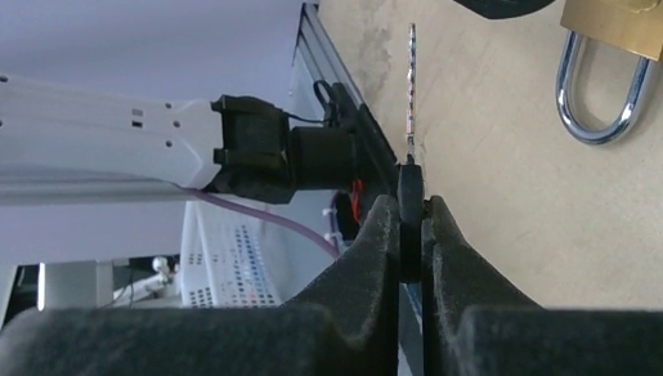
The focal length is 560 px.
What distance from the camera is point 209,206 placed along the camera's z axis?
0.922m

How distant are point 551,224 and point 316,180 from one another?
0.281 meters

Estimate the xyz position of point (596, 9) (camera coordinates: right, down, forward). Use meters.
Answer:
(0.119, -0.080, 0.233)

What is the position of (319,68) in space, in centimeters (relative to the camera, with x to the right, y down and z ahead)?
(-1.3, -15.1, 70.8)

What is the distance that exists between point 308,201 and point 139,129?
31.0 centimetres

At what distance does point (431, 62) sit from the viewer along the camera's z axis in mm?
423

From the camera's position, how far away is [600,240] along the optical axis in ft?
0.854

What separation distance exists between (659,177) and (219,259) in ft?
2.344

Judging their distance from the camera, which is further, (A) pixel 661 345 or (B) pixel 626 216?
(B) pixel 626 216

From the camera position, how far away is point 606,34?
228mm

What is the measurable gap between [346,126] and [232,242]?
0.405 meters

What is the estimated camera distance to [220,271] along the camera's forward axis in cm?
84.7

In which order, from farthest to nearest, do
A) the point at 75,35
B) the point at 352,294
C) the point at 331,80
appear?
1. the point at 75,35
2. the point at 331,80
3. the point at 352,294

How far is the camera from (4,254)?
1.104 m

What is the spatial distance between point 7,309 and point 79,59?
0.711 meters

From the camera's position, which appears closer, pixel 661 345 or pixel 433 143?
pixel 661 345

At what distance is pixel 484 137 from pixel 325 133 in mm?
215

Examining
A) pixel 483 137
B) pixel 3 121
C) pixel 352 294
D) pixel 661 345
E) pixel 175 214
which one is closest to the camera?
pixel 661 345

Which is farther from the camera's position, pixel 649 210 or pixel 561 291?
pixel 561 291

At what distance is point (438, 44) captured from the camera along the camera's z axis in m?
0.412

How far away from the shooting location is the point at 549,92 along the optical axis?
0.292 metres

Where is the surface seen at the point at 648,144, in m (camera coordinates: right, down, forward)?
(0.140, -0.019, 0.229)

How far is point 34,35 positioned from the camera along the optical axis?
711 mm
